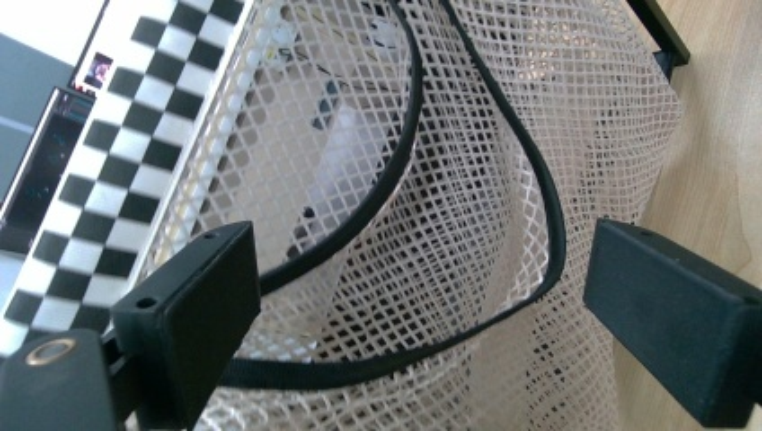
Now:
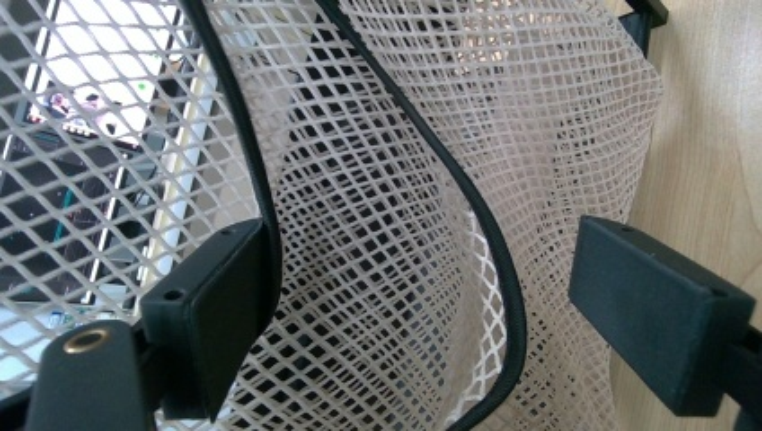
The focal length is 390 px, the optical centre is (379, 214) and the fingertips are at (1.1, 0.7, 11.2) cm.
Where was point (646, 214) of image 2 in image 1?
[652, 221]
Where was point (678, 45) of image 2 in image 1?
[695, 83]
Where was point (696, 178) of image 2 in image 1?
[698, 194]
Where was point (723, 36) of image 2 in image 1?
[733, 80]
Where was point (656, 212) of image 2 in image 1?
[662, 220]
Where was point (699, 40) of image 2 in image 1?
[714, 80]
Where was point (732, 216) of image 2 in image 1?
[725, 227]
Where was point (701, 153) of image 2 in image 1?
[705, 174]
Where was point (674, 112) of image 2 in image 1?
[686, 138]
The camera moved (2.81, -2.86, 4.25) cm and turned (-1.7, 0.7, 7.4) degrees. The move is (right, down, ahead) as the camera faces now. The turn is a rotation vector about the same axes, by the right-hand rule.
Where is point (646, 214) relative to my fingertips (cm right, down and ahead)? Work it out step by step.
Match in image 1: (652, 221)
Lens distortion: small
Without the rotation = (652, 221) rotated by (1.7, -0.7, -7.4) degrees = (643, 175)
Parallax in y = 175 − 214 = -39 px
Pixels from centre = 175 − 214 = -39 px
Depth = (focal length × move down − pixels from centre × move ahead) ÷ parallax = (390 × (-2.86) − (-39) × 4.25) ÷ (-39) = (-1115.4 − (-165.75)) ÷ (-39) = -949.65 ÷ (-39) = 24.3 cm
Right of the camera = (x − centre x) × depth ÷ focal length = (646 − 379) × 24.3 ÷ 390 = 16.6 cm
Down from the camera = (y − centre y) × depth ÷ focal length = (214 − 214) × 24.3 ÷ 390 = 0.0 cm
Offset = (right, down, depth) − fingertips = (16.6, 0.0, 24.3) − (1.1, 0.7, 11.2) = (15.5, -0.7, 13.1) cm
Between the fingers? no
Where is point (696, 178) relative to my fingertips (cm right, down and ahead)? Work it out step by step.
Match in image 1: (698, 194)
Lens distortion: small
Without the rotation = (698, 194) rotated by (1.7, -0.7, -7.4) degrees = (685, 142)
Parallax in y = 142 − 178 = -36 px
Pixels from centre = 142 − 214 = -72 px
Depth = (focal length × move down − pixels from centre × move ahead) ÷ parallax = (390 × (-2.86) − (-72) × 4.25) ÷ (-36) = (-1115.4 − (-306)) ÷ (-36) = -809.4 ÷ (-36) = 22.5 cm
Right of the camera ≈ 18.5 cm
Down from the camera ≈ -2.1 cm
Offset = (right, down, depth) − fingertips = (18.5, -2.1, 22.5) − (1.1, 0.7, 11.2) = (17.4, -2.8, 11.3) cm
Between the fingers? no
